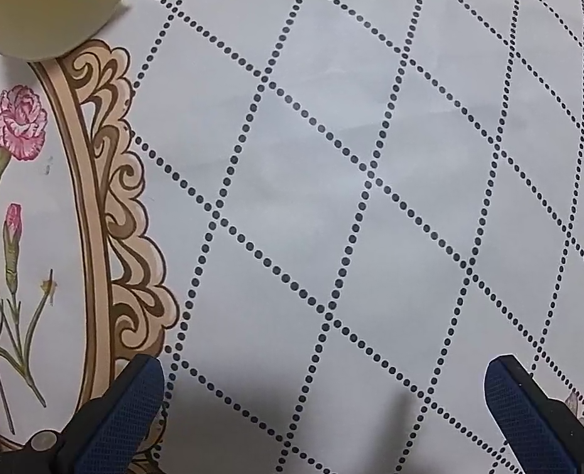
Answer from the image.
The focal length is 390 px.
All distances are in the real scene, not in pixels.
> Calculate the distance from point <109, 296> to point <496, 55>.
8.8 inches
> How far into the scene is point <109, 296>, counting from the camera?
6.1 inches
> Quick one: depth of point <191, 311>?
6.2 inches
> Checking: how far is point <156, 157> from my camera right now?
6.2 inches
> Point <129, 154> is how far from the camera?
6.2 inches
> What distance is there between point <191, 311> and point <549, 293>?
6.8 inches
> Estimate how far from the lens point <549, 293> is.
6.5 inches
